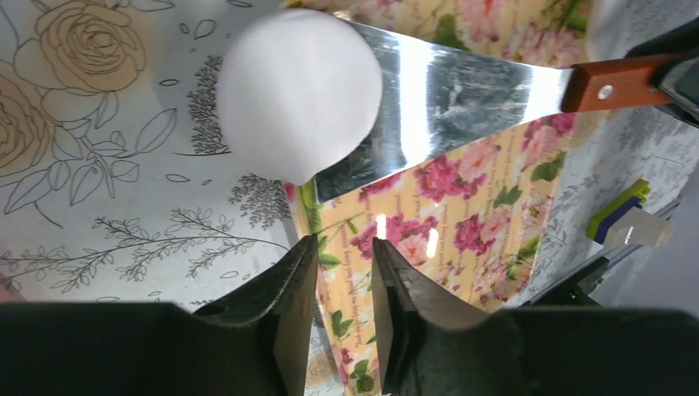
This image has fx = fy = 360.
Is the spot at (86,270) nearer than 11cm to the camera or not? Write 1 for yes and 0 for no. 0
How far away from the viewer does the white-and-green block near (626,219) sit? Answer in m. around 0.400m
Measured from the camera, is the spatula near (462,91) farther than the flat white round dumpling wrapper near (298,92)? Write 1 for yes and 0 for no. 1
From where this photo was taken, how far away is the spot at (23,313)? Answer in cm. around 3.2cm
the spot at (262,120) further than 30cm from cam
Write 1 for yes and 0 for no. 0
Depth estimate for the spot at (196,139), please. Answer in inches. around 5.4in
